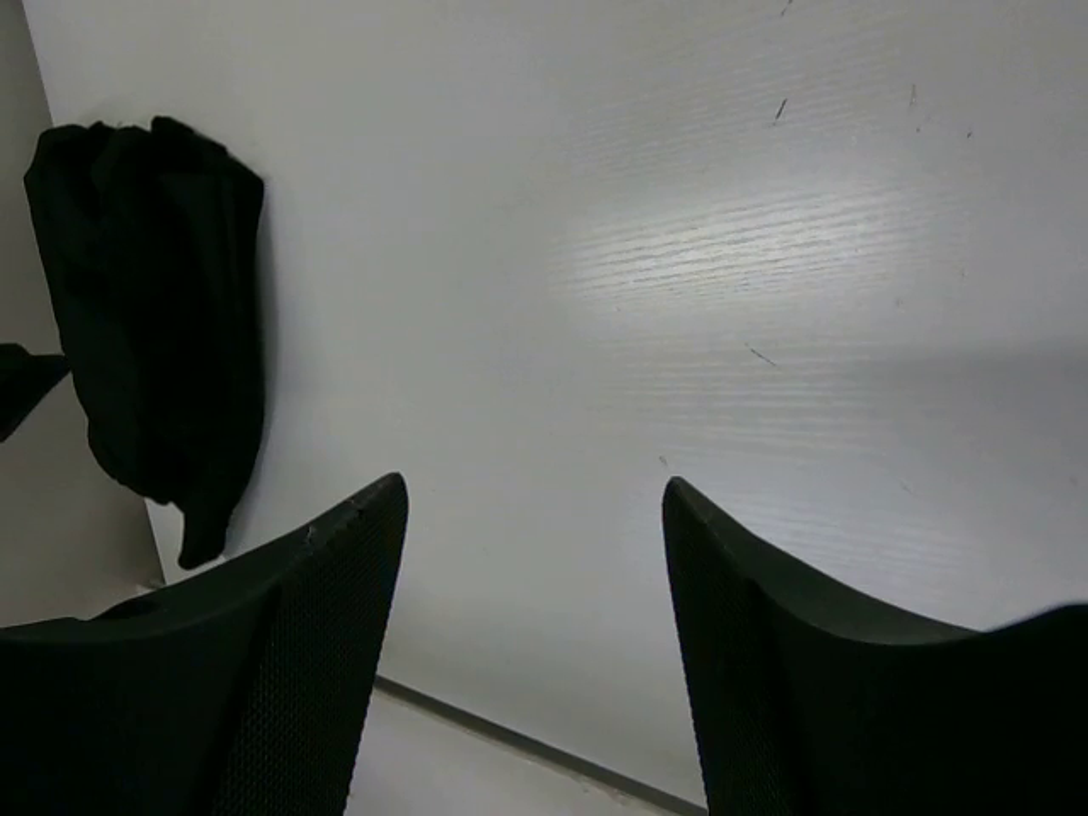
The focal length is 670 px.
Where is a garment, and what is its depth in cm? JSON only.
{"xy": [145, 216], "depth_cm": 49.4}
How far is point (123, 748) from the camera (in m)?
0.06
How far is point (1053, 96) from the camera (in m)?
0.21
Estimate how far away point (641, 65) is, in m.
0.29
